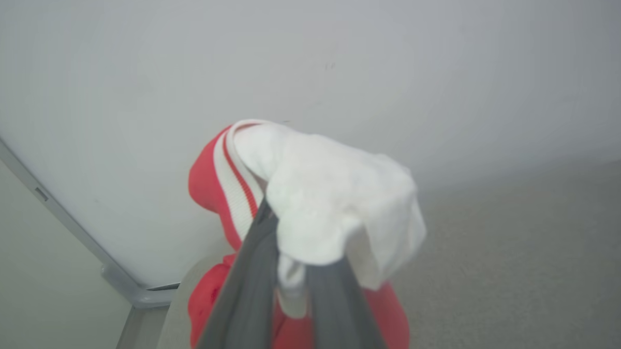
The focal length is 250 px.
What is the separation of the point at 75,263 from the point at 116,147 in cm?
31.8

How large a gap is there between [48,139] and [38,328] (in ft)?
1.36

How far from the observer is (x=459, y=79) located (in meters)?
0.50

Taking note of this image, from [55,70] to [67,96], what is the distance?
0.06 m

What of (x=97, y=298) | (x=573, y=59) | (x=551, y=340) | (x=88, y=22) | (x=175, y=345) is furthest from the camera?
(x=97, y=298)

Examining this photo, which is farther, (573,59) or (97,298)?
(97,298)

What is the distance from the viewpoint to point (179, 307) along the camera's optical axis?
1.326 feet

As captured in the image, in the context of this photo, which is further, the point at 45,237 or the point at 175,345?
the point at 45,237

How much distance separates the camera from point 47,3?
0.39 metres

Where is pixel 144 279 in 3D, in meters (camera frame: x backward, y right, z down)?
(-0.832, -0.560, 0.358)

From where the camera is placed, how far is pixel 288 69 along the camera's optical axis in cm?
47.8

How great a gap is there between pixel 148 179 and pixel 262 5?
48.3cm

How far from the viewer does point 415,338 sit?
0.30 metres

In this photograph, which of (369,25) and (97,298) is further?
(97,298)

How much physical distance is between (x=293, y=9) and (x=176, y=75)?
0.26 metres

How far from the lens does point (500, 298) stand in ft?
1.05

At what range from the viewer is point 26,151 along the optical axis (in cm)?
53.9

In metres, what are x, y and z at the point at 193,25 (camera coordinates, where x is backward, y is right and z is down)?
(-0.428, -0.208, -0.267)

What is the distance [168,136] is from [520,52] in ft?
2.42

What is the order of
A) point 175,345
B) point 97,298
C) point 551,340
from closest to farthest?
point 551,340 → point 175,345 → point 97,298

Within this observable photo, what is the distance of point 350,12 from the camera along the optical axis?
428 mm

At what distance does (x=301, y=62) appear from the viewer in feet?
1.55

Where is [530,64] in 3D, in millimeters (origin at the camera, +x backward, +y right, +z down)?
(-488, 437, -218)
